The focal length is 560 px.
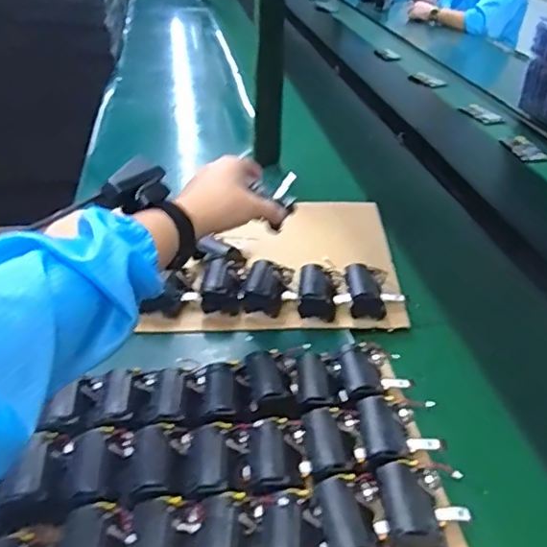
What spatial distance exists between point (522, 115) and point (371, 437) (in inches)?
42.82

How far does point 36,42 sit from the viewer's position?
1684 mm

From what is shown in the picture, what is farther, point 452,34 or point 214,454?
point 452,34

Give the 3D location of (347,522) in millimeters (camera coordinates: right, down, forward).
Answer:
(57, 189, 432)

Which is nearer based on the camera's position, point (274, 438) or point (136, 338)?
point (274, 438)

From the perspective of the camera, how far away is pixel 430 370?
2.028 feet

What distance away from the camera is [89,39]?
1750 millimetres

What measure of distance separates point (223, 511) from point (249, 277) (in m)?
0.316

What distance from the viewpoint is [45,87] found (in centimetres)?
179.0

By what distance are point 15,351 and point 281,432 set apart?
0.802ft

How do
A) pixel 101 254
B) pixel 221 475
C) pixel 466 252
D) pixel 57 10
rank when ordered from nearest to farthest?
pixel 101 254 → pixel 221 475 → pixel 466 252 → pixel 57 10

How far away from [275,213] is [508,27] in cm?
204.7

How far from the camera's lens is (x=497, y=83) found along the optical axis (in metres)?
2.179

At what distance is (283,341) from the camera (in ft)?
2.198

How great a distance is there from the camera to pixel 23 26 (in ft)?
5.354

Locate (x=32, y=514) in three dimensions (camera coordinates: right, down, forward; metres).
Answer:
(-0.192, 0.193, 0.470)

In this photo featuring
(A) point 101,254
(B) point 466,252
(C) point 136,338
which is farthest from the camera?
(B) point 466,252

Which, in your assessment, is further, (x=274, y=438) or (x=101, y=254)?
(x=274, y=438)

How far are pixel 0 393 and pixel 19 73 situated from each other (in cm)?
166.3

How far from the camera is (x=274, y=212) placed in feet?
1.991

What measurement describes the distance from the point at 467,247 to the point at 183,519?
0.560 metres

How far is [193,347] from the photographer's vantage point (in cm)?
66.7

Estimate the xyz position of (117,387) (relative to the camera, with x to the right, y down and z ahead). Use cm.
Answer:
(-15.0, 10.9, 55.5)
